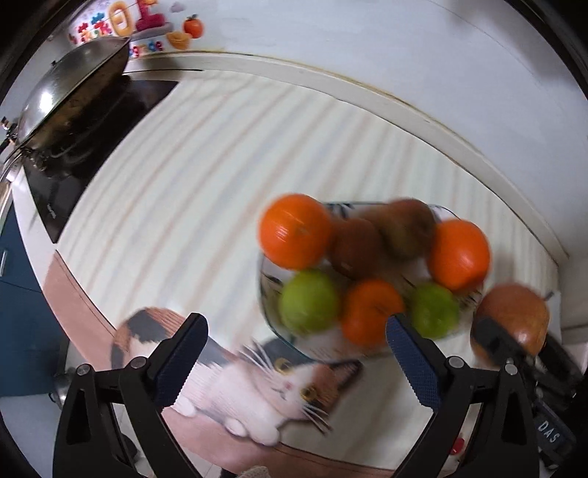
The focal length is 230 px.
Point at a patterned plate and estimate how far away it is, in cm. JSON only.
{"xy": [327, 346], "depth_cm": 20.0}
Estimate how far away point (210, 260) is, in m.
0.24
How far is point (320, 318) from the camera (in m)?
0.17
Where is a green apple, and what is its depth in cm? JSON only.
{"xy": [309, 299], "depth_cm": 17.2}
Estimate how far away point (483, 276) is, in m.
0.17
